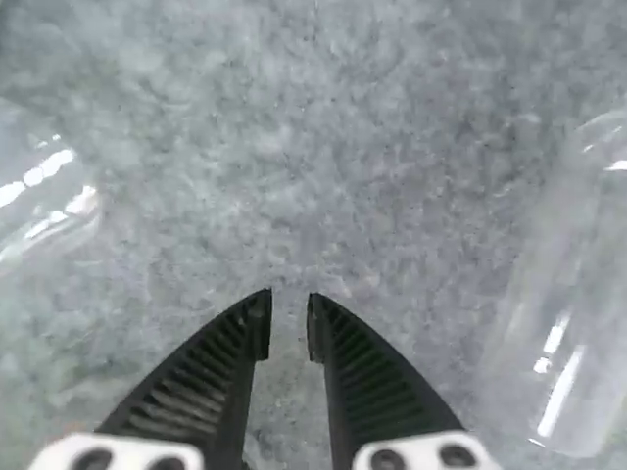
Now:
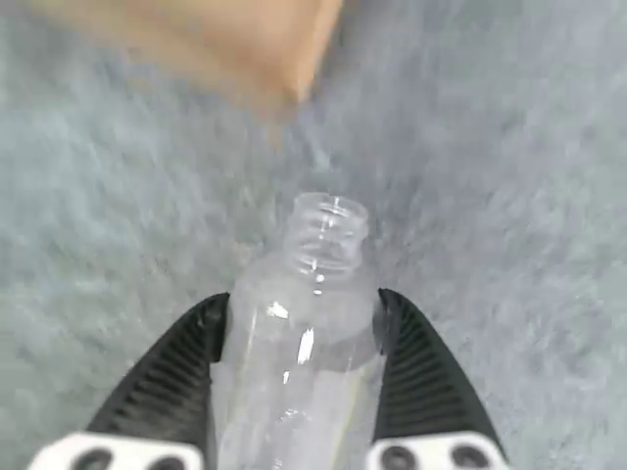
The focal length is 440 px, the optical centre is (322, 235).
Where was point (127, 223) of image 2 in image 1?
[297, 43]
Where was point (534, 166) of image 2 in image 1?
out of view
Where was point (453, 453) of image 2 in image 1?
on the gripper
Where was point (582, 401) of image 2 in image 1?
out of view
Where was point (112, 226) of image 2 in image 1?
[277, 51]
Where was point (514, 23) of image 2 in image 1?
out of view
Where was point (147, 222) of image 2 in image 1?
[323, 38]
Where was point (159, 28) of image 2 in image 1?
out of view
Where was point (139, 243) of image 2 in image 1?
[316, 71]
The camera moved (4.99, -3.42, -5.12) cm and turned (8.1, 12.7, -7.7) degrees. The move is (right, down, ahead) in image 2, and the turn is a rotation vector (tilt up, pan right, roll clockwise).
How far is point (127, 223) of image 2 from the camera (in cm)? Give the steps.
In image 1: (297, 43)
Lens distortion: small
With the camera's turn undone = (297, 43) rotated by (-8.1, -12.7, 7.7) degrees = (222, 101)
Disparity in y = 101 - 223 = -122 px
Pixels from centre = 101 - 235 = -134 px
Depth = (focal length · move down - pixels from centre · move ahead) / disparity = (440 · (-3.42) - (-134) · (-5.12)) / (-122) = (-1504.8 - 686.08) / (-122) = -2190.88 / (-122) = 18.0 cm
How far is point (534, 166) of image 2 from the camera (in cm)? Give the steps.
In image 1: out of view, so can't triangulate
Depth by eye ≈ 22.0 cm
